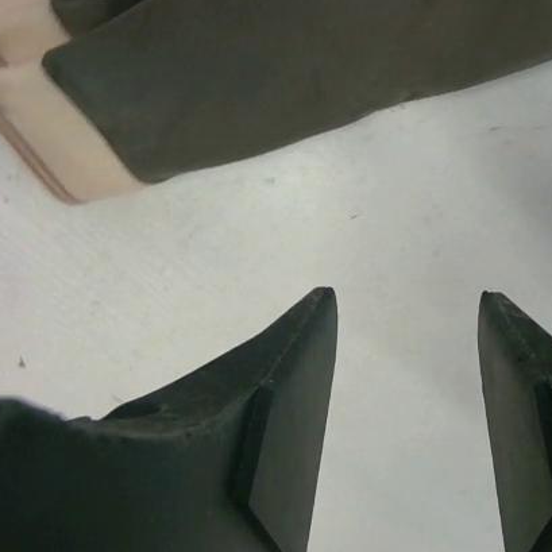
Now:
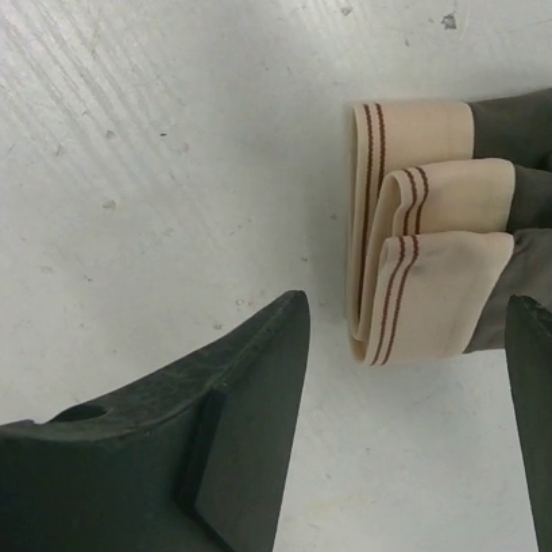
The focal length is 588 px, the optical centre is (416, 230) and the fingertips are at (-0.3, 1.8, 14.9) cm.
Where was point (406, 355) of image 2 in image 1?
[95, 195]
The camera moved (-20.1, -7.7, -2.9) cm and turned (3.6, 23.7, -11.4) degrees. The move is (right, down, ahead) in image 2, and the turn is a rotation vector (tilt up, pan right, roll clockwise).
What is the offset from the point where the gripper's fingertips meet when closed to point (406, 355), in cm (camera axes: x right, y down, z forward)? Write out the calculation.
Match in image 1: (95, 195)
Lens distortion: small
With the camera's turn undone = (95, 195) rotated by (-3.6, -23.7, 11.4) degrees = (-321, 105)
Parallax in x = -321 - 406 = -727 px
Pixels from centre = -321 - 416 = -737 px
Depth = (focal length × move right - pixels from centre × move ahead) / parallax = (588 × (-20.1) - (-737) × (-2.9)) / (-727) = (-11818.8 - 2137.3) / (-727) = -13956.1 / (-727) = 19.2 cm
Right of the camera = (x - centre x) × depth / focal length = (406 - 416) × 19.2 / 588 = -0.3 cm
Down from the camera = (y - centre y) × depth / focal length = (355 - 230) × 19.2 / 588 = 4.1 cm
Offset = (right, down, depth) - fingertips = (-0.3, 4.1, 19.2) - (-0.3, 1.8, 14.9) = (0.0, 2.3, 4.3) cm
Would closing now pinch that exact spot? no
